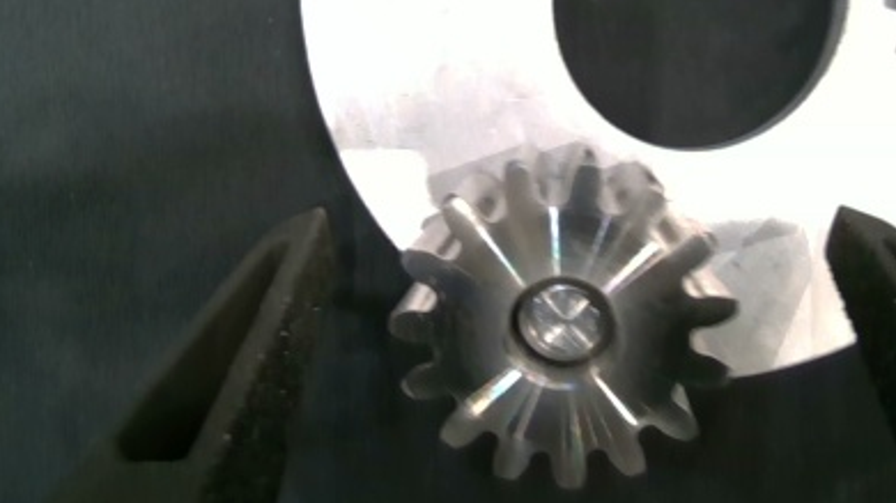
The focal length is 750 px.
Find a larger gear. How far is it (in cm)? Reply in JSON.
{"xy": [557, 338], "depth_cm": 10.7}
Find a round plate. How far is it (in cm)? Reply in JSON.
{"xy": [453, 60], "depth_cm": 12.7}
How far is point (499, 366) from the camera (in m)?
0.11
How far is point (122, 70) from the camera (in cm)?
14.1
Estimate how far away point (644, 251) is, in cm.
10.3
